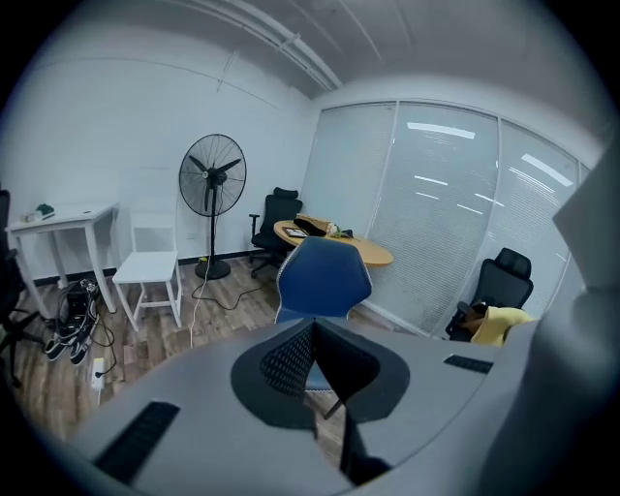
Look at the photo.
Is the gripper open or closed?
It appears to be open.
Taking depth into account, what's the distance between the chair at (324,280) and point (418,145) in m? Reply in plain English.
A straight line from the chair at (324,280) to point (418,145) would be 1.55 meters long.
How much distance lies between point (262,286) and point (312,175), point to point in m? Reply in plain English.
Taking depth into account, point (262,286) and point (312,175) are 1.58 meters apart.
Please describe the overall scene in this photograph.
The photograph is a wide-angle view of an office-like room with white walls, a wood-patterned floor and glass partitions with blinds. A black standing fan, a white table, a white chair, a blue chair, several black office chairs and a wooden-topped table are arranged around the room. Part of a grey gripper device occupies the foreground.
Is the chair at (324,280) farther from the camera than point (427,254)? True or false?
False
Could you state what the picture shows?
The picture shows a room furnished with chairs, tables and a standing fan, viewed through a wide-angle camera with a gripper in the foreground.
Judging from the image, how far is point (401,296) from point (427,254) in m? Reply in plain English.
Going straight from point (401,296) to point (427,254) covers 0.51 meters.
